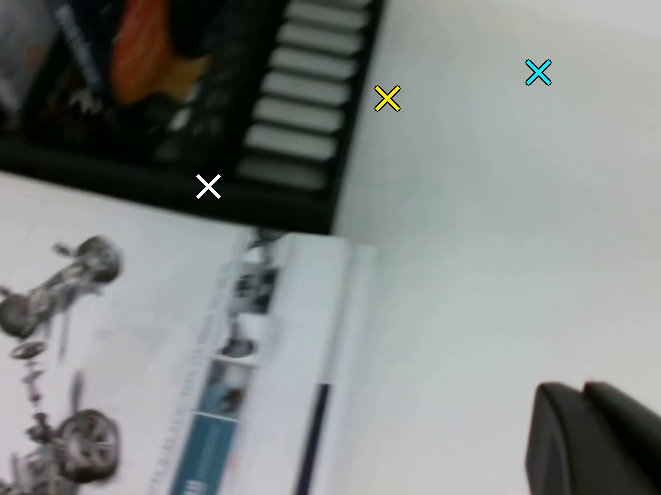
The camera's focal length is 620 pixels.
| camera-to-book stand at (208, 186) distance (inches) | 12.8 |
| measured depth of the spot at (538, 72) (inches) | 19.6 |
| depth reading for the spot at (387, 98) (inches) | 18.6 |
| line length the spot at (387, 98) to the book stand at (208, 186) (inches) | 7.9 |
